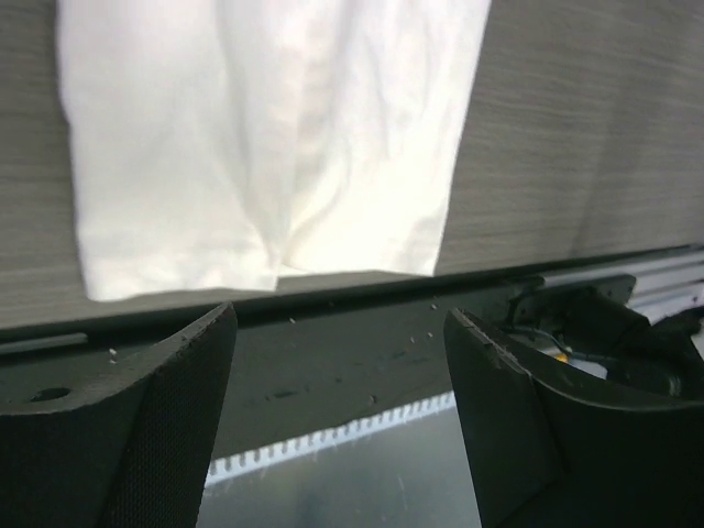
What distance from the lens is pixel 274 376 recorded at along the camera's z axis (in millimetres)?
300

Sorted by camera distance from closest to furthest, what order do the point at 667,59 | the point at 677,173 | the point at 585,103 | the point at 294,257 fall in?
1. the point at 294,257
2. the point at 585,103
3. the point at 667,59
4. the point at 677,173

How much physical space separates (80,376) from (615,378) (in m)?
0.407

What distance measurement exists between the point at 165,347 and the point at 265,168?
15.1 cm

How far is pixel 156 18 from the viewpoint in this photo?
0.187m

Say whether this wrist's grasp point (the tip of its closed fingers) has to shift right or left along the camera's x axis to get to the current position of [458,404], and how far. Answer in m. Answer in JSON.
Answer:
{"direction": "right", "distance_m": 0.036}

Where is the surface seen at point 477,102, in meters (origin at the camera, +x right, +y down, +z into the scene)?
(0.085, -0.111, 0.293)

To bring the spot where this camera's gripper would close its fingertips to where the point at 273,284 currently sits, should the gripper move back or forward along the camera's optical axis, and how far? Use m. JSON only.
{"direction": "forward", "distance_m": 0.098}

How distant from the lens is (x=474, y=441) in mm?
118

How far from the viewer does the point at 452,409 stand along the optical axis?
424mm

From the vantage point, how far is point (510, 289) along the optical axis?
391 mm

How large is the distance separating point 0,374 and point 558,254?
42.5 cm

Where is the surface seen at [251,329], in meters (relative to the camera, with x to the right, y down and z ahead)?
(-0.065, 0.040, 0.277)

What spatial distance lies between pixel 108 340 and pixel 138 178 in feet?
0.307

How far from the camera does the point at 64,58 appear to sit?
0.588 ft

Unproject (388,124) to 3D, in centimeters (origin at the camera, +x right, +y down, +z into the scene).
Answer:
(2.1, -8.5, 25.9)

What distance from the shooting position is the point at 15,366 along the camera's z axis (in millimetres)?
218

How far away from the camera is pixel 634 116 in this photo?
38.1 centimetres

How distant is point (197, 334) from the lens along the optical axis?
11.5 cm

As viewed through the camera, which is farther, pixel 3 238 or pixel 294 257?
pixel 294 257

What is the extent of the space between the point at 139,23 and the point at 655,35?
15.32 inches

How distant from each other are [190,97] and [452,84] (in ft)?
0.527

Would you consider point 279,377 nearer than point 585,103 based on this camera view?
Yes

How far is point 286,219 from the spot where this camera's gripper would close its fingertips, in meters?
0.110

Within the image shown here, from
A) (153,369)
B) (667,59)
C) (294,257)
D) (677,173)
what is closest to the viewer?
(153,369)

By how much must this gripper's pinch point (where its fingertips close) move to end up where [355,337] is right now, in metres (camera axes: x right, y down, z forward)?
(0.005, 0.035, 0.174)

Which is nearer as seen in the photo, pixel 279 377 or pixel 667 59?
pixel 279 377
